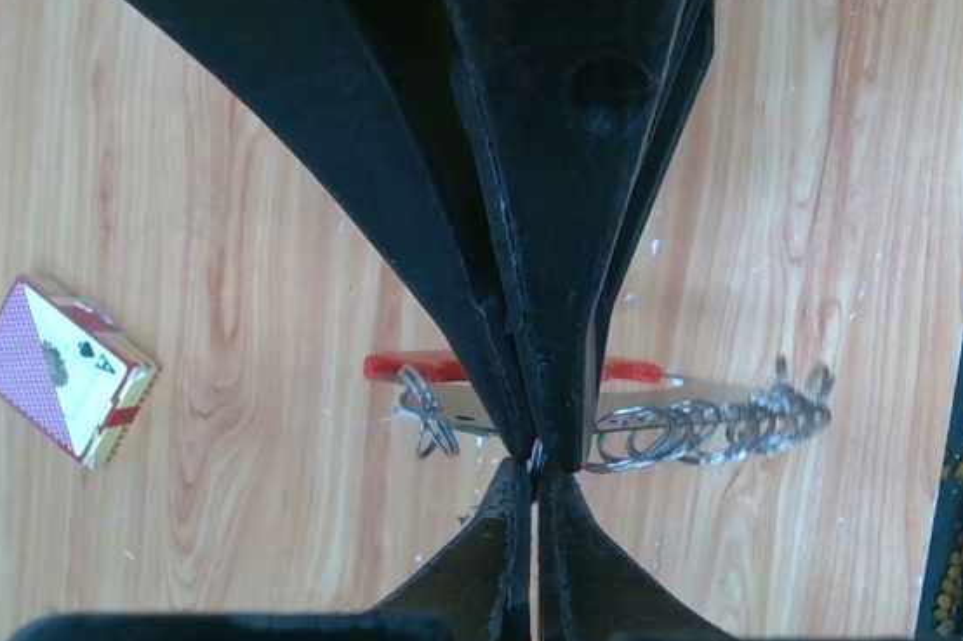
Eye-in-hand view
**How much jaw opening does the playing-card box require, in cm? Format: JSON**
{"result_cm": 9.4}

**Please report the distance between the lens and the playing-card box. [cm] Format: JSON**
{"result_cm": 40.3}

